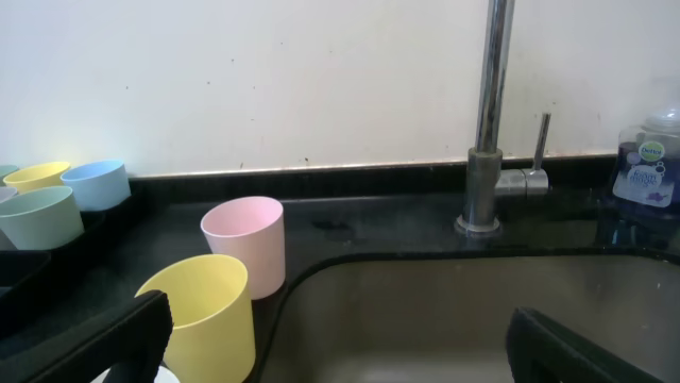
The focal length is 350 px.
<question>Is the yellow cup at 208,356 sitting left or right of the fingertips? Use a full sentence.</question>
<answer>Relative to the end effector, the yellow cup at 208,356 falls on the left.</answer>
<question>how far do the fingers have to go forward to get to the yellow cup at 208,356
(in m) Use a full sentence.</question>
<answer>Counting only the direction the gripper points, the yellow cup at 208,356 is ahead of the jaw tips by 0.053 m.</answer>
